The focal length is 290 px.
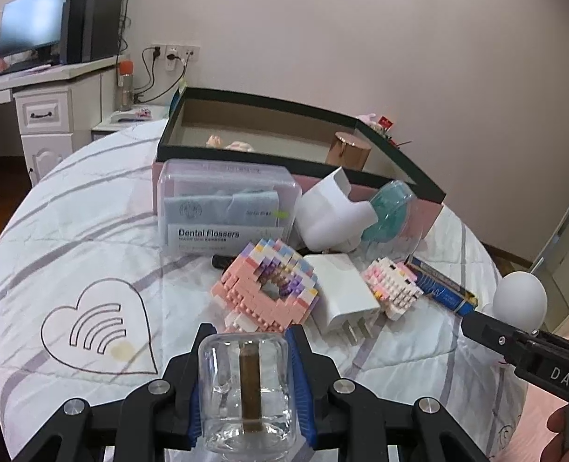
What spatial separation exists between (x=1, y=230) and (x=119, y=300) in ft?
4.889

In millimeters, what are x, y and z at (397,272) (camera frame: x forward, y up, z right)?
(195, -28, 82)

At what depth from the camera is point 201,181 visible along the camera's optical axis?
162mm

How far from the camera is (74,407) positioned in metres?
0.049

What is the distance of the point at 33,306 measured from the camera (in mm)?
113

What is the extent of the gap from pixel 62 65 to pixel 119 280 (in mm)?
1263

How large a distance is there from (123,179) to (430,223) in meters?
0.316

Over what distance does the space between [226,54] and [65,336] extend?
143.2cm

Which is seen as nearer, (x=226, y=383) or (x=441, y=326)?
(x=226, y=383)

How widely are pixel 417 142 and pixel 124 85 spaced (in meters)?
1.619

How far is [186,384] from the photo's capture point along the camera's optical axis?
0.227 feet

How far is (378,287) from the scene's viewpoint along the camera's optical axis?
0.613 ft

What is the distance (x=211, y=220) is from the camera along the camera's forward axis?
17.3 cm

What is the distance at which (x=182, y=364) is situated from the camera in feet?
0.255

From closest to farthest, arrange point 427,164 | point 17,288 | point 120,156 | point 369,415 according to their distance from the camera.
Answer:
point 369,415 → point 17,288 → point 120,156 → point 427,164

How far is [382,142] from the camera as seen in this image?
385 mm

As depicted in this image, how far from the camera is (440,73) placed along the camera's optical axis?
50.46 inches

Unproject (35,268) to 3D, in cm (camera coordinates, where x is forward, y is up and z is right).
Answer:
(13.1, -2.0, -15.8)

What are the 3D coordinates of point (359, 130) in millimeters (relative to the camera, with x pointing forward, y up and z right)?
(441, 165, 125)

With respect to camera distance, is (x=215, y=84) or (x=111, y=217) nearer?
(x=111, y=217)

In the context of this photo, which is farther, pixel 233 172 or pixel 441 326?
pixel 441 326

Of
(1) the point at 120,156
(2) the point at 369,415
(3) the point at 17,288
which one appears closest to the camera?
(2) the point at 369,415

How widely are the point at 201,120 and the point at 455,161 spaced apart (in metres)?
1.781
